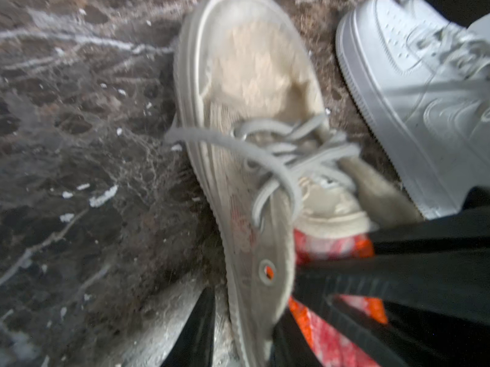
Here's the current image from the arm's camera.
Q1. Could you work out how far sideways the hand must move to line up with the shoe at (442,88)? Tell me briefly.
A1. Around 211 millimetres right.

Q2. Determine the vertical component, in the gripper camera image, of the shoe at (442,88)'s offset from the gripper's pointing line. Tell me briefly.
A2. The shoe at (442,88) is 69 millimetres up.

Q3. Teleop check — nudging the hand 250 millimetres forward, would it still be short of the shoe at (442,88)? Yes or no?
A3. no

